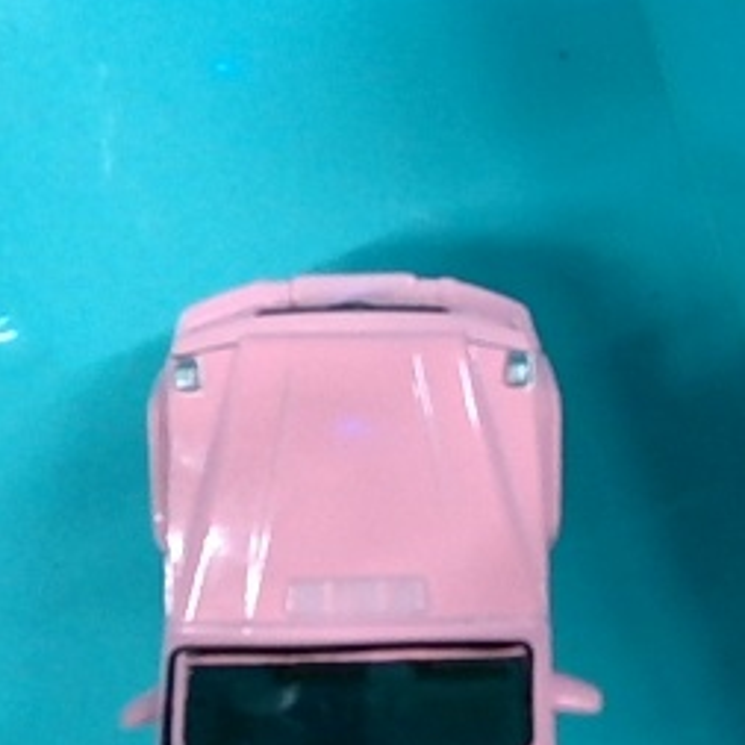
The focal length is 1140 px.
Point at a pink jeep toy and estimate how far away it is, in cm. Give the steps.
Pixel: (354, 431)
Opposite edges: (155, 527), (558, 516)
Size in the image = sqrt((558 - 155)**2 + (527 - 516)**2) = 403 px
Actual size ~ 5.1 cm
Depth = focal length * actual size / size in the image = 1140 * 5.1 / 403 = 14.4 cm
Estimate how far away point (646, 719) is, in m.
0.220
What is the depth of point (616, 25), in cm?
17.9
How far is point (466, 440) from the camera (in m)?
0.145
